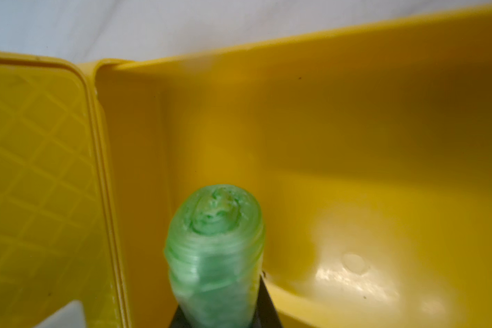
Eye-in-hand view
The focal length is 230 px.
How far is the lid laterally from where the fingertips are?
left by 6.7 centimetres

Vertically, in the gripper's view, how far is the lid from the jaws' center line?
up by 3.3 centimetres

